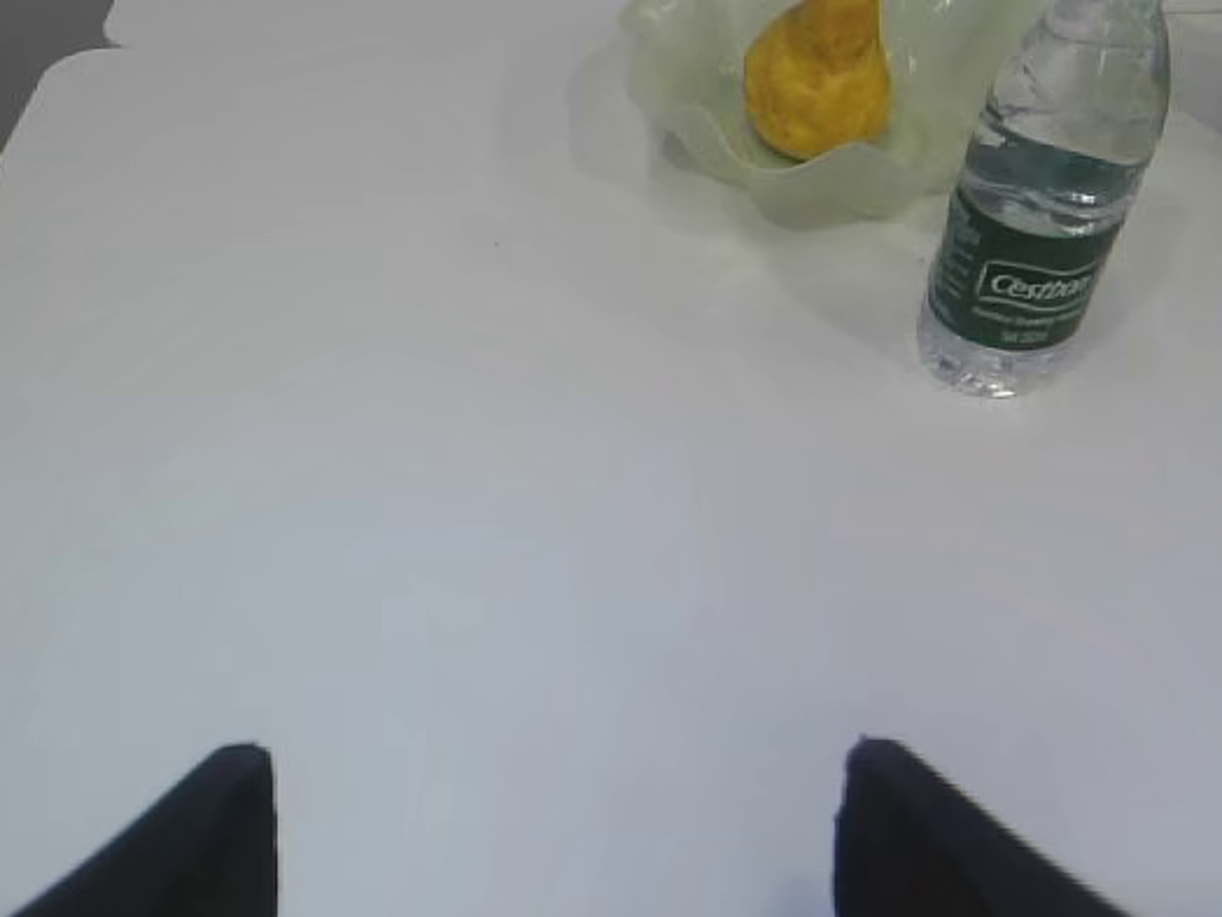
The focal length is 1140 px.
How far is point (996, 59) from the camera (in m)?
0.576
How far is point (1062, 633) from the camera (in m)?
0.396
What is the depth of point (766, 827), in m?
0.356
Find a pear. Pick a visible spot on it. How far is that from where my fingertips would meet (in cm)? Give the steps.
Where the fingertips would meet: pixel (554, 825), depth ≈ 12.0 cm
Pear: pixel (815, 68), depth ≈ 52.8 cm
Forward = object depth - fingertip depth = 52.8 - 12.0 = 40.8 cm
Right of the fingertips ≈ 12.7 cm
Down from the fingertips ≈ -23.9 cm
Straight-line distance = √(forward² + right² + down²) = √(40.8² + 12.7² + (-23.9)²) = 49.0 cm
